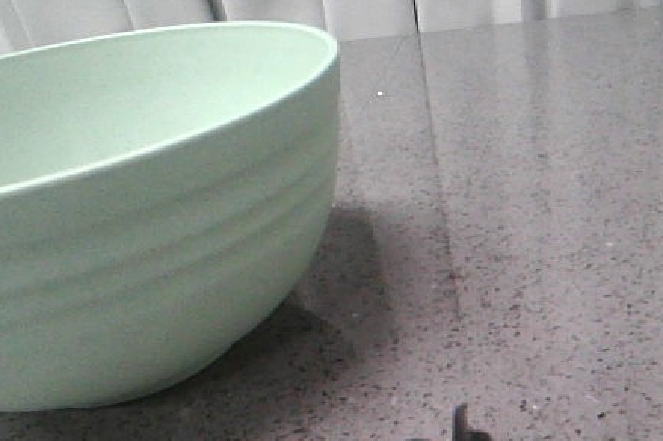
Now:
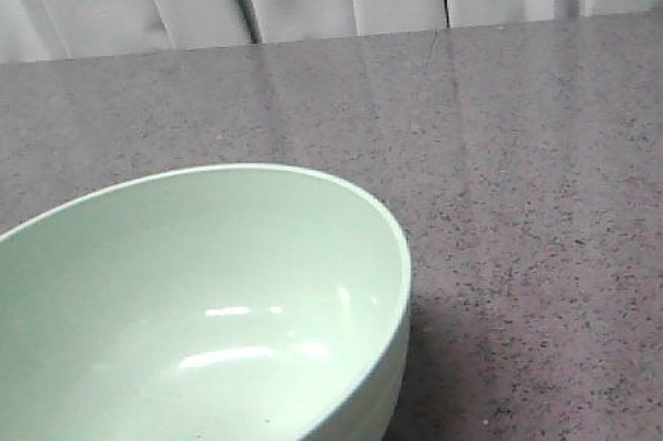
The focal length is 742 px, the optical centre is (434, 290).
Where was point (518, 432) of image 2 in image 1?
[470, 291]
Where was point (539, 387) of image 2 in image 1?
[495, 257]
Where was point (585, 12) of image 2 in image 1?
[551, 15]
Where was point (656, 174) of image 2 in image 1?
[621, 108]
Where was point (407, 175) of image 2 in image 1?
[367, 124]
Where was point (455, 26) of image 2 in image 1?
[425, 30]
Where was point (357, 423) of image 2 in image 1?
[265, 170]
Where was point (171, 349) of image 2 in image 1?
hidden
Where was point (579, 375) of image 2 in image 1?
[538, 246]
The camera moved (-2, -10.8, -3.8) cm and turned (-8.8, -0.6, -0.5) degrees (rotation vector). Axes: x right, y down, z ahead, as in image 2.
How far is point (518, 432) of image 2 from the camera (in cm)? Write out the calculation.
In image 1: (470, 291)
Lens distortion: small
With the camera's turn undone = (470, 291) rotated by (8.8, 0.6, 0.5) degrees = (479, 176)
Disparity in y = 176 − 432 = -256 px
Pixels from centre = 176 − 290 = -114 px
Depth = (focal length × move down − pixels from centre × move ahead) / disparity = (742 × (-10.8) − (-114) × (-3.8)) / (-256) = (-8013.6 − 433.2) / (-256) = -8446.8 / (-256) = 33.0 cm
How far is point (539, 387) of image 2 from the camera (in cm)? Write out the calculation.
In image 1: (495, 257)
Lens distortion: small
With the camera's turn undone = (495, 257) rotated by (8.8, 0.6, 0.5) degrees = (505, 142)
Disparity in y = 142 − 387 = -245 px
Pixels from centre = 142 − 290 = -148 px
Depth = (focal length × move down − pixels from centre × move ahead) / disparity = (742 × (-10.8) − (-148) × (-3.8)) / (-245) = (-8013.6 − 562.4) / (-245) = -8576 / (-245) = 35.0 cm
